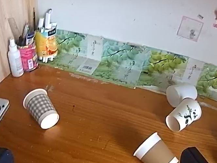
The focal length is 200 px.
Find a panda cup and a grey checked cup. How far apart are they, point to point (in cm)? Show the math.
Panda cup: pixel (183, 115), depth ≈ 47.7 cm
Grey checked cup: pixel (41, 108), depth ≈ 47.1 cm
Difference across the image ≈ 35.7 cm
Depth difference = 47.7 − 47.1 = 0.6 cm
Total distance = √(difference across the image² + depth difference²) = √(35.7² + 0.6²) = 35.7 cm
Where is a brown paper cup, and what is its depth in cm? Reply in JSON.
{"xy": [155, 154], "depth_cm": 38.6}
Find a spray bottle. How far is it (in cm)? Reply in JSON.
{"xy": [15, 59], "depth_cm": 62.0}
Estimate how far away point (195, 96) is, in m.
0.573
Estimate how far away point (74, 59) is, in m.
0.755
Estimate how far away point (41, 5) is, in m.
0.692
